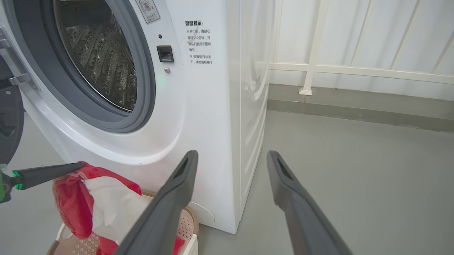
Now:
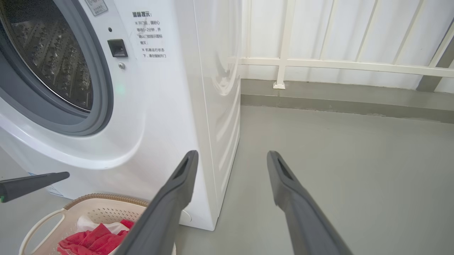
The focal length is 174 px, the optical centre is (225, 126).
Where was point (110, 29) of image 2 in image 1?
[160, 36]
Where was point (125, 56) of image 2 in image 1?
[172, 61]
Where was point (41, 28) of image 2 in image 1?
[87, 32]
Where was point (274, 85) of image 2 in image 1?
[301, 91]
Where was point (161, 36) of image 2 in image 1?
[209, 44]
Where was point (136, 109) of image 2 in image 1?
[175, 111]
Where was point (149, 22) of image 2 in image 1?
[200, 30]
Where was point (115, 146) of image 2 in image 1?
[151, 144]
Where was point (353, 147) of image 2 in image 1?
[384, 160]
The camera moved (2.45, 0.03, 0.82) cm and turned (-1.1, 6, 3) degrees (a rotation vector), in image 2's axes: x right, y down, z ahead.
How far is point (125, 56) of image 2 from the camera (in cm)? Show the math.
Same point in image 1: (172, 61)
Lens distortion: small
Corrected for the turn = (172, 61) rotated by (1.1, -6, -3) degrees = (147, 58)
Shift in x = 147 - 125 = 22 px
Pixels from centre = 147 - 225 = -78 px
Depth = (focal length × move right - pixels from centre × move ahead) / shift = (174 × 2.45 - (-78) × 0.82) / 22 = (426.3 - (-63.96)) / 22 = 490.26 / 22 = 22.3 cm
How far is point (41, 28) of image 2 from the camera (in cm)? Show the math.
Same point in image 1: (87, 32)
Lens distortion: too large to triangulate
Depth ≈ 40.9 cm
